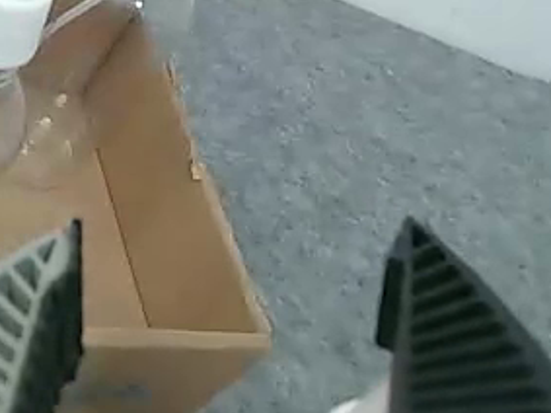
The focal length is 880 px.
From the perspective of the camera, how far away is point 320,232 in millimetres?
336

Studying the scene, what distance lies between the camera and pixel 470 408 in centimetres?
9.0

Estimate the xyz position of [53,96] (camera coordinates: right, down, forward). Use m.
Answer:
(-0.074, -0.036, 0.285)

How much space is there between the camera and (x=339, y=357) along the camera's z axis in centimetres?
30.0

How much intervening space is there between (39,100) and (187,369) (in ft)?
0.36

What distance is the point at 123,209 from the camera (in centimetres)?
28.5

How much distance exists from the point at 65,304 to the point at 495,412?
0.06m

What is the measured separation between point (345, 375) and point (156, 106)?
0.11 metres

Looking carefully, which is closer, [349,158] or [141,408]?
[141,408]

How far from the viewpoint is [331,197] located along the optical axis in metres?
0.36

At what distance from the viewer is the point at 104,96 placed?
30.1cm

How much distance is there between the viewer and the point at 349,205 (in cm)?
36.1

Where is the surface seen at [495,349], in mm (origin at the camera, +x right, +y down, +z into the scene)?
(23, 15, 99)

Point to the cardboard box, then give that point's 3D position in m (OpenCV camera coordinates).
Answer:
[162,228], at (-0.035, 0.007, 0.272)

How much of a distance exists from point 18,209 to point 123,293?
0.04m

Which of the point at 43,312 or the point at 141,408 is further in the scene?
the point at 141,408

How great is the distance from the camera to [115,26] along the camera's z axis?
30.3cm
